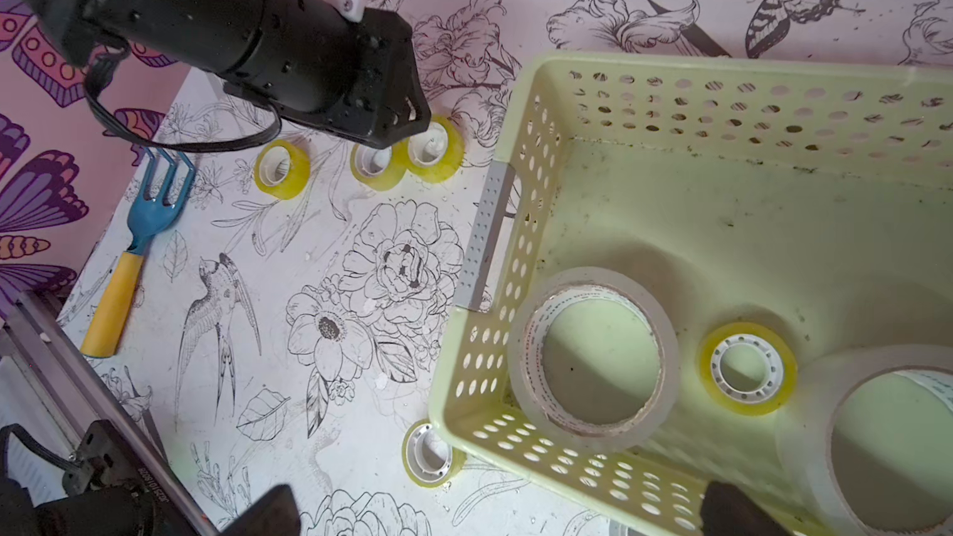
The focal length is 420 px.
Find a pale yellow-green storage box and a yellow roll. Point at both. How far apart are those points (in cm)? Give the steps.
Pale yellow-green storage box: pixel (853, 205), depth ~ 25.1 cm
Yellow roll: pixel (757, 401), depth ~ 23.5 cm
Difference in the image plane ~ 12.3 cm
Depth difference = 25.1 - 23.5 = 1.6 cm
Straight-line distance = sqrt(difference in the image plane**2 + depth difference**2) = sqrt(12.3**2 + 1.6**2) = 12.4 cm
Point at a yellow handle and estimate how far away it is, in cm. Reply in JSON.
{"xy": [101, 341], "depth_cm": 42.1}
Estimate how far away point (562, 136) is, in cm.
29.9
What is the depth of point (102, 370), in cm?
43.9
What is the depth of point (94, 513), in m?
0.338
